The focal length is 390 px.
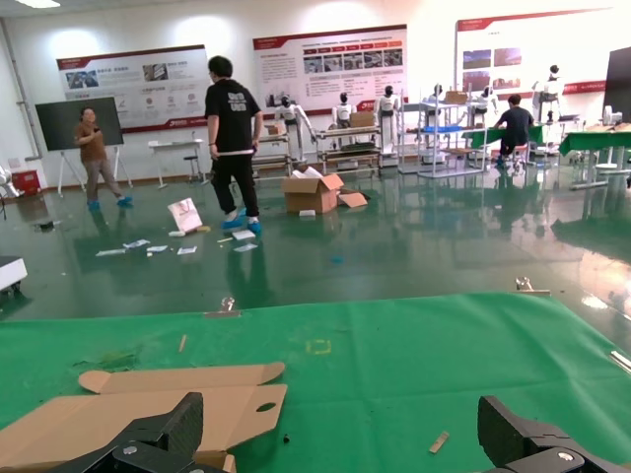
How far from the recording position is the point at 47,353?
669mm

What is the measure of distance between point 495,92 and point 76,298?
703.3cm

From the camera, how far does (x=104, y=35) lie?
254.43 inches

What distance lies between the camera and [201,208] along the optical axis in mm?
5257

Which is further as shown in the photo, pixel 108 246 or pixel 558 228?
pixel 108 246

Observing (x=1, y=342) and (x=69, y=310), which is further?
(x=69, y=310)

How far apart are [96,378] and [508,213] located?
14.462 feet

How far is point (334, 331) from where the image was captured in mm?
669

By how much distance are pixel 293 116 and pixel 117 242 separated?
161.90 inches

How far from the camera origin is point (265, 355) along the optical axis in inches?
24.29

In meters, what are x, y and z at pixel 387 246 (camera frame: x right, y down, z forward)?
(0.631, 0.071, 3.475)

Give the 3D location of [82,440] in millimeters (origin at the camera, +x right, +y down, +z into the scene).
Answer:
(-259, 222, 420)

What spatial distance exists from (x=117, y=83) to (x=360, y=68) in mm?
4257

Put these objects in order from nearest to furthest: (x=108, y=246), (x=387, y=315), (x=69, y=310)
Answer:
(x=387, y=315) < (x=69, y=310) < (x=108, y=246)

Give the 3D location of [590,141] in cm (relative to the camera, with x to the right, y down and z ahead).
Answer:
(296.3, -106.2, 415.5)

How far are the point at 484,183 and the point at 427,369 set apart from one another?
18.869ft

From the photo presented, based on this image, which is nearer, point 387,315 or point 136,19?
point 387,315

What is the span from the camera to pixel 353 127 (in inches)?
278.67

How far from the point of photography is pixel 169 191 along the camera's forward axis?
6.68m

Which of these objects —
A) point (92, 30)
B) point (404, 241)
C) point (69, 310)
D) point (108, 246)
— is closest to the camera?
point (69, 310)

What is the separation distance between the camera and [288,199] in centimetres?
446.9

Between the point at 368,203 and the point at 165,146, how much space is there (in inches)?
162.89

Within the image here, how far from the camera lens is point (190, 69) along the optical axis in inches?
263.41
